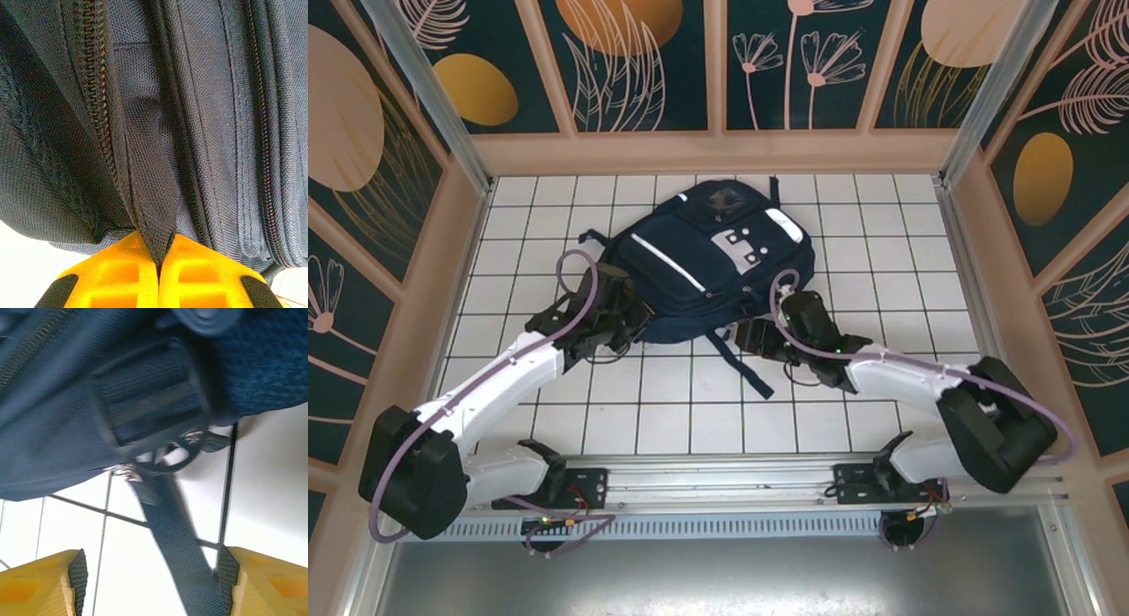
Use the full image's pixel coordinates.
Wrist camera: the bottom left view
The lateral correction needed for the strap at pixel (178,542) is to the right.
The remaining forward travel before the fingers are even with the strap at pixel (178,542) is 61 millimeters.
